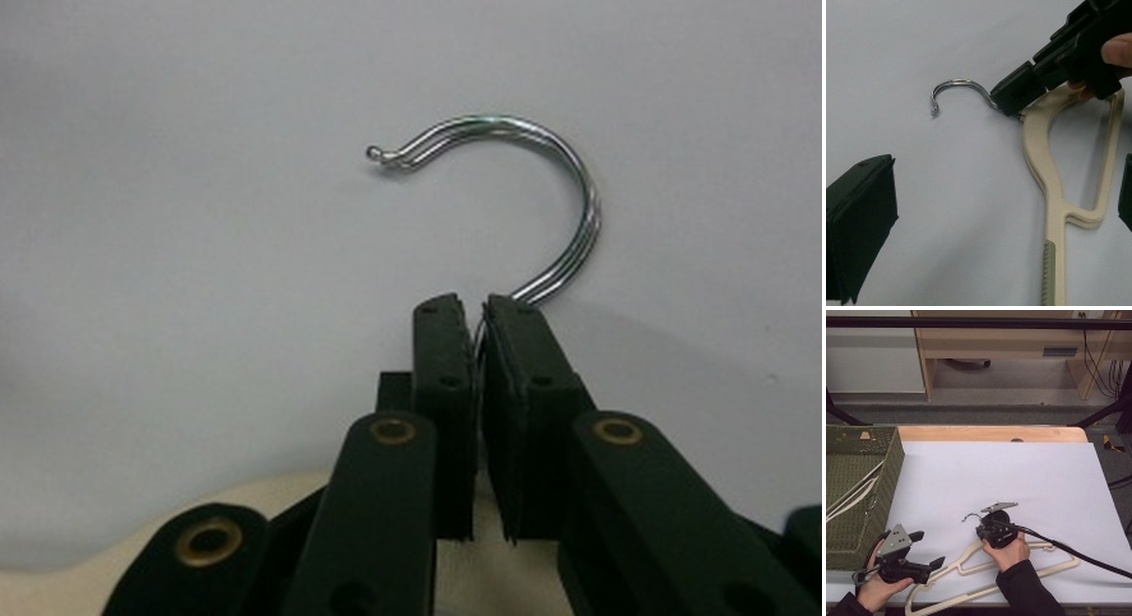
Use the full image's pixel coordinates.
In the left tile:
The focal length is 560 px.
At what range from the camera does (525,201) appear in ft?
0.41

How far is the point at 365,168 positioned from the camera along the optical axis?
0.448 ft

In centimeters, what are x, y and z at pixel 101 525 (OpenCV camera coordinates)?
(-6.4, 4.5, 11.7)

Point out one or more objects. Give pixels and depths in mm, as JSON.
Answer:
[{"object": "silver metal hook", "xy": [589, 216], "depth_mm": 118}]

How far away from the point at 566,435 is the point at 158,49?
0.548ft

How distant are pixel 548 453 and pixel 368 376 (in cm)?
5.4

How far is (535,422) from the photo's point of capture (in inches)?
2.67

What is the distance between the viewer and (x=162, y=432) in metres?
0.12

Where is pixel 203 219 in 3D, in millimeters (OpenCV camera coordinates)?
(-52, -22, 141)

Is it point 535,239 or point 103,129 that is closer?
point 535,239

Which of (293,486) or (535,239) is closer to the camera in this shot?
(293,486)

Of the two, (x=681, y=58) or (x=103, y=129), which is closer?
(x=681, y=58)

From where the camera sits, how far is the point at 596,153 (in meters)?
0.12

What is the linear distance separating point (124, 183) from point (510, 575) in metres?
0.14

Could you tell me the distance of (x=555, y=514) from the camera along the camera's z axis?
0.231 feet

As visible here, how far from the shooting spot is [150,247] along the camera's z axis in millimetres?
142

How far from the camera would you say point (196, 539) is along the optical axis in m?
0.05

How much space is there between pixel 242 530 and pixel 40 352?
111mm
